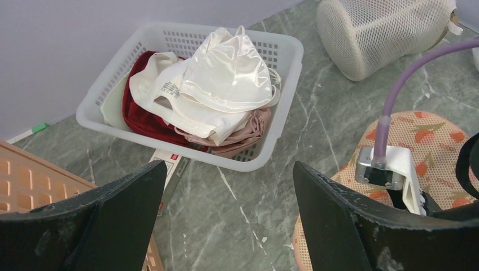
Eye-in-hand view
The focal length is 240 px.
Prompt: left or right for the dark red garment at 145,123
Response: It's left for the dark red garment at 145,123.

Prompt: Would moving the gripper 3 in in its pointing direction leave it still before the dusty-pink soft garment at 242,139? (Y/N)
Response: Y

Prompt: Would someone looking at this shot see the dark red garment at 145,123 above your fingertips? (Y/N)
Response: Y.

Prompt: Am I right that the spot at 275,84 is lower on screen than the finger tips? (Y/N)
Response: N.

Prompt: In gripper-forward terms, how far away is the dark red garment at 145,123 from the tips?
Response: Something like 22.8 cm.

